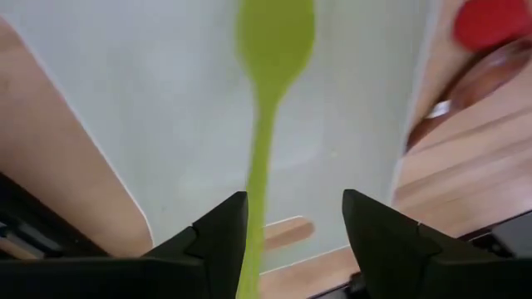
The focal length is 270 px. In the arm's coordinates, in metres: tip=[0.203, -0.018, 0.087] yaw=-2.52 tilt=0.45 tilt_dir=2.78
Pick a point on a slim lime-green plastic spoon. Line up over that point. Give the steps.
Slim lime-green plastic spoon: at (265, 116)
Spot straight below the gripper: (247, 90)
Gap right in the picture: about 0.012 m
Gap up in the picture: about -0.022 m
Picture right, in the arm's axes = (cos(yaw), sin(yaw)) = (cos(-2.52), sin(-2.52)) = (-0.813, -0.582)
Picture up, in the arm's axes = (-sin(yaw), cos(yaw)) = (0.582, -0.813)
Move = gap right * picture right + gap up * picture up = 0.012 * (-0.813, -0.582) + (-0.022) * (0.582, -0.813) = (-0.023, 0.011) m
New position = tip + move = (0.203, -0.018) + (-0.023, 0.011) = (0.180, -0.007) m
Length of the move = sqrt((-0.023)^2 + 0.011^2) = 0.025 m
Lined up before the move (within 0.02 m)? 0.025 >= 0.02, so no
